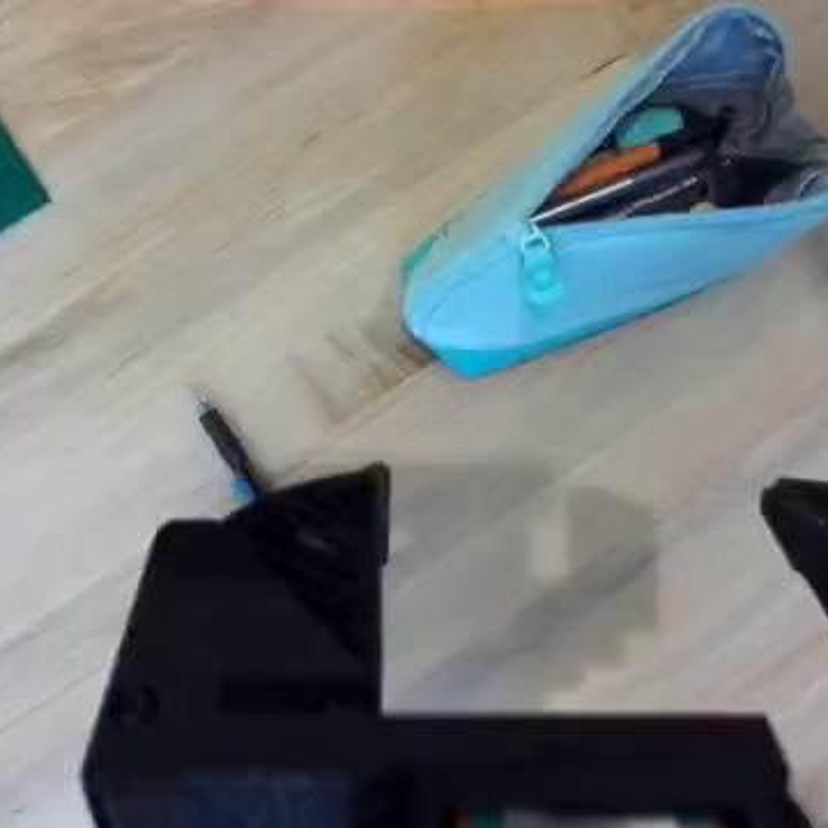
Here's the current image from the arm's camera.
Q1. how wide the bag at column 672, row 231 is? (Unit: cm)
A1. 10.3 centimeters.

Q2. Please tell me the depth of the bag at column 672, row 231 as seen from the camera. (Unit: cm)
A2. 37.8 centimeters.

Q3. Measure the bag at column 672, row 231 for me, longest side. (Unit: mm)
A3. 231 millimeters.

